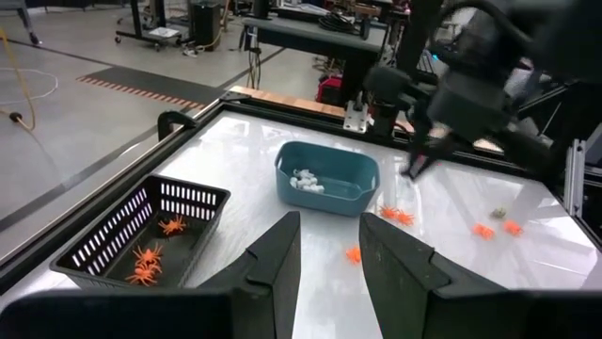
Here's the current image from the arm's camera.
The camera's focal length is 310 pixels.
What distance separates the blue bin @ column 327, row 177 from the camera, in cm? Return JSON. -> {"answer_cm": 52.1}
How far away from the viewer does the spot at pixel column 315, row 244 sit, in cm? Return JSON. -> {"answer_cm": 40.1}
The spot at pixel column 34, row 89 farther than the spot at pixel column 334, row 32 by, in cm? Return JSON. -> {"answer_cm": 150.8}
